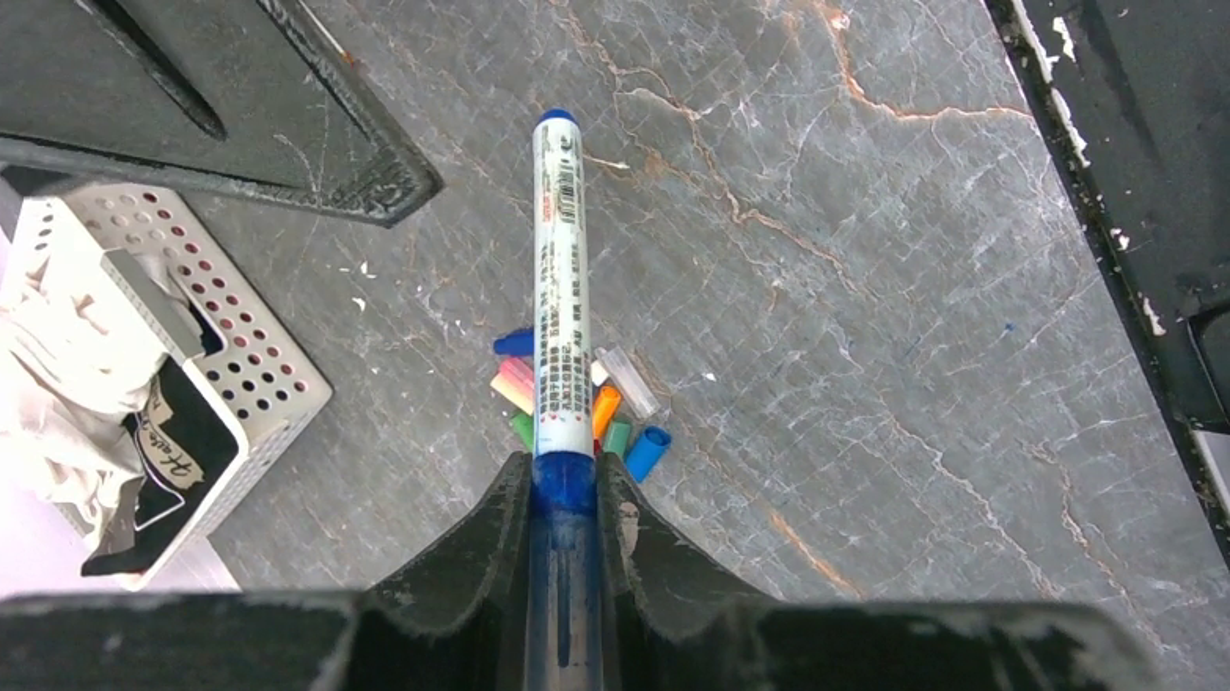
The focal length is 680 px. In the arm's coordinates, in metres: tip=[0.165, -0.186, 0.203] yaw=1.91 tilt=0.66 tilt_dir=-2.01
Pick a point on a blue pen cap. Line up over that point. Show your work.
Blue pen cap: at (649, 448)
Spot straight below the gripper: (778, 260)
Offset right in the image ≈ -0.052 m
Offset up in the image ≈ -0.105 m
Image right, in the arm's axes = (cos(yaw), sin(yaw)) = (cos(1.91), sin(1.91)) = (-0.333, 0.943)
Image up, in the arm's axes = (-sin(yaw), cos(yaw)) = (-0.943, -0.333)
Move = offset right * image right + offset up * image up = -0.052 * (-0.333, 0.943) + (-0.105) * (-0.943, -0.333) = (0.116, -0.014) m
Target = tip + move = (0.165, -0.186) + (0.116, -0.014) = (0.281, -0.200) m
Length of the move = sqrt(0.116^2 + (-0.014)^2) = 0.117 m
Lined up before the move (within 0.02 m)? 0.117 >= 0.02, so no
